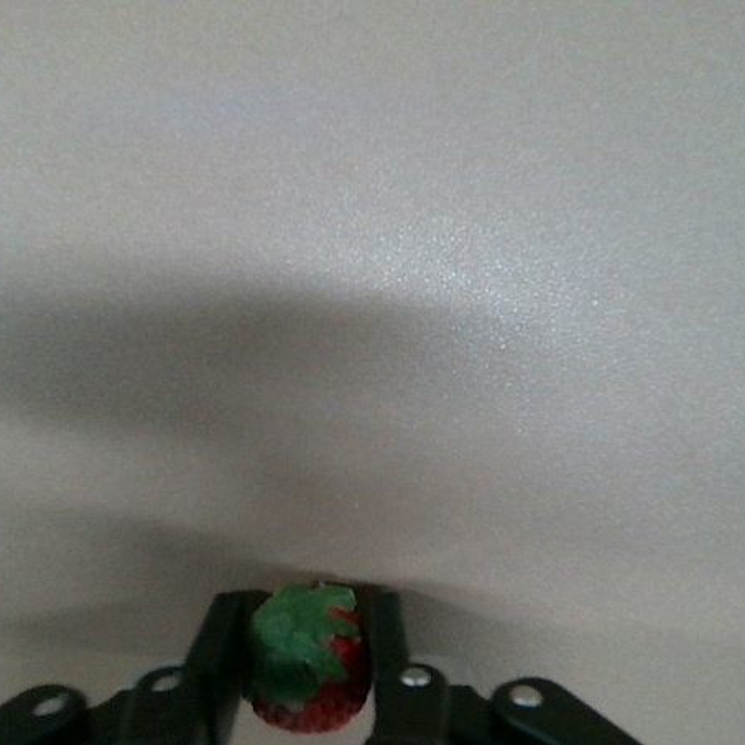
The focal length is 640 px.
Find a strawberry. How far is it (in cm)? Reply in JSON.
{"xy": [310, 675], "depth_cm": 13.2}
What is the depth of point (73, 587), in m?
0.15
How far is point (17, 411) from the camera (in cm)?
14.9
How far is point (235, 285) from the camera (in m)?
0.15
